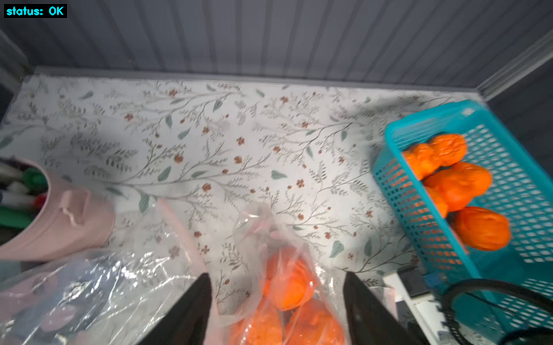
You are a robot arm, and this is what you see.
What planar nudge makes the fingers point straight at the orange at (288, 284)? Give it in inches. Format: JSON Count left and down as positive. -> {"left_in": -0.6, "down_in": 5.9}
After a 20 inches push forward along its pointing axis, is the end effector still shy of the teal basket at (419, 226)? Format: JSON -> {"result": false}
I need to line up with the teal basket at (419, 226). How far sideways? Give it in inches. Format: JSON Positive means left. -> {"left_in": -9.4}
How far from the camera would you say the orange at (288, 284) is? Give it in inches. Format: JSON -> {"result_in": 10.0}
